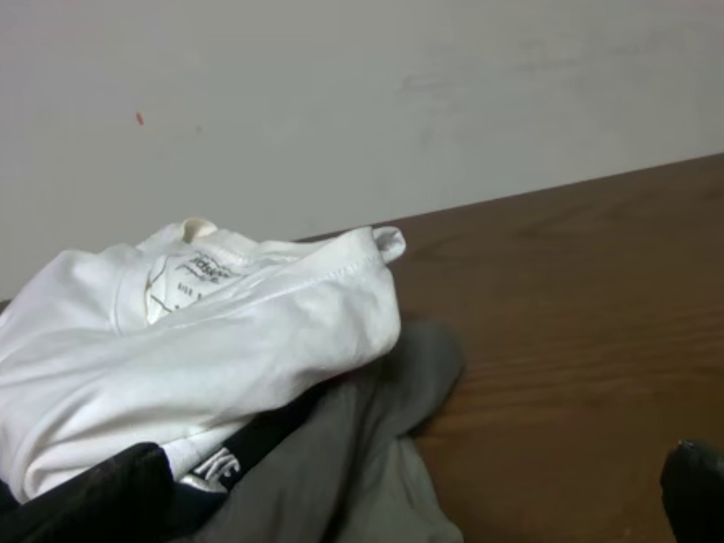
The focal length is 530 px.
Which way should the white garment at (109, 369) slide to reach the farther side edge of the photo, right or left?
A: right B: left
A
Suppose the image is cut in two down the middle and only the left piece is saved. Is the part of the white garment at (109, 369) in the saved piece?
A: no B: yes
B
